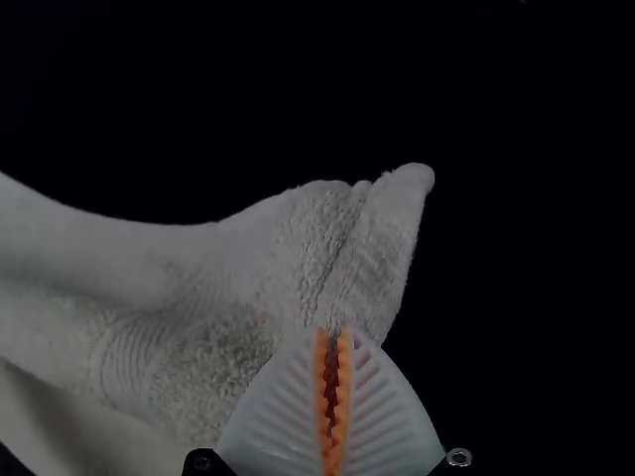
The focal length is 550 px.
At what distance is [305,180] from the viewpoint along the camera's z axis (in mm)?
266
